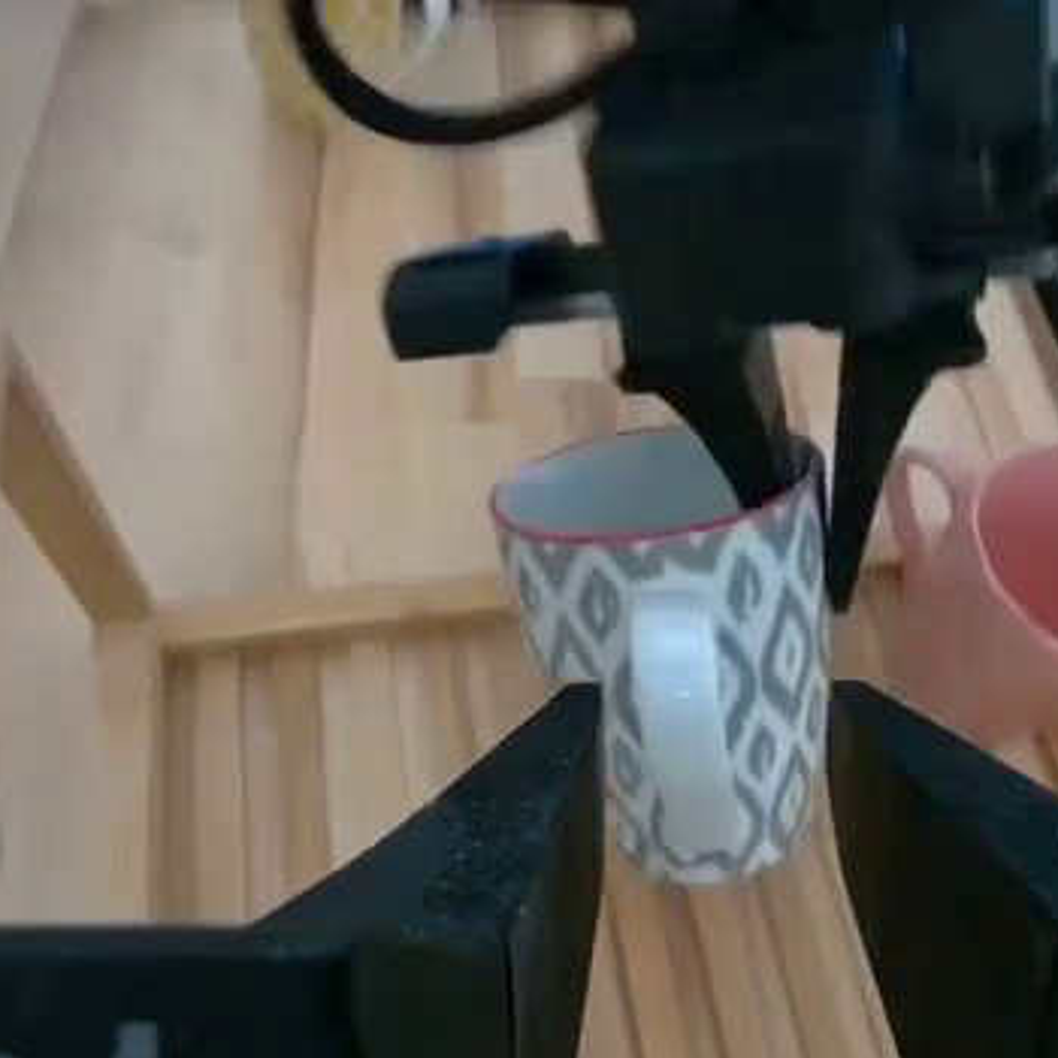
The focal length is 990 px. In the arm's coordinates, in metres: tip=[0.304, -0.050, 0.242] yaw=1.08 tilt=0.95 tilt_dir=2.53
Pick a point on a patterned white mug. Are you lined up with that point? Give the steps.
Patterned white mug: at (669, 651)
Going straight down, the gripper lands at: (539, 1033)
Error right in the picture ≈ 0.010 m
Error up in the picture ≈ 0.051 m
Picture right, in the arm's axes = (cos(yaw), sin(yaw)) = (cos(1.08), sin(1.08)) = (0.471, 0.882)
Picture up, in the arm's axes = (-sin(yaw), cos(yaw)) = (-0.882, 0.471)
Move = error right × picture right + error up × picture up = 0.010 × (0.471, 0.882) + 0.051 × (-0.882, 0.471) = (-0.040, 0.033) m
New position = tip + move = (0.304, -0.050) + (-0.040, 0.033) = (0.264, -0.017) m
Distance to move = √((-0.040)² + 0.033²) = 0.052 m
Lined up (within 0.02 m)? 0.052 ≥ 0.02, so no
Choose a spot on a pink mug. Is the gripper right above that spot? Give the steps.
Pink mug: at (1050, 587)
Going straight down, the gripper lands at: (539, 1033)
Error right in the picture ≈ 0.186 m
Error up in the picture ≈ 0.153 m
Picture right, in the arm's axes = (cos(yaw), sin(yaw)) = (cos(1.08), sin(1.08)) = (0.471, 0.882)
Picture up, in the arm's axes = (-sin(yaw), cos(yaw)) = (-0.882, 0.471)
Move = error right × picture right + error up × picture up = 0.186 × (0.471, 0.882) + 0.153 × (-0.882, 0.471) = (-0.047, 0.236) m
New position = tip + move = (0.304, -0.050) + (-0.047, 0.236) = (0.257, 0.186) m
Distance to move = √((-0.047)² + 0.236²) = 0.241 m
Lined up (within 0.02 m)? 0.241 ≥ 0.02, so no
